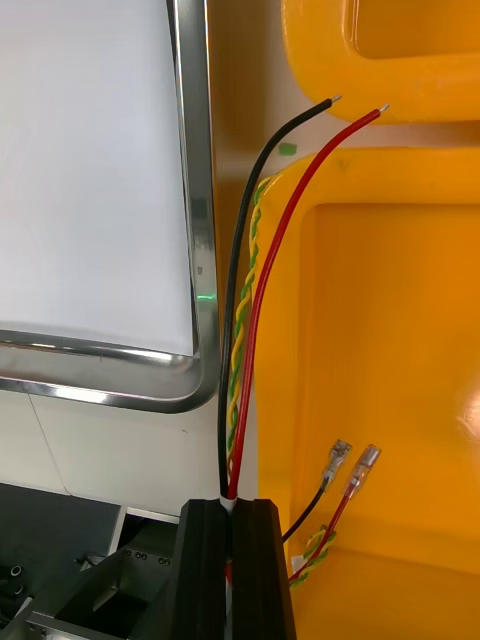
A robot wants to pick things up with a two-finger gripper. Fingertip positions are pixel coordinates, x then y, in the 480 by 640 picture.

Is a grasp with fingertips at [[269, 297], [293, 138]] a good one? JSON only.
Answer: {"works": false, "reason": "slips"}

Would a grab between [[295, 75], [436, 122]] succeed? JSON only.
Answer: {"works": false, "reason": "misses"}

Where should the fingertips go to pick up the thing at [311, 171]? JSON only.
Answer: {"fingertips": [[257, 172], [336, 215]]}

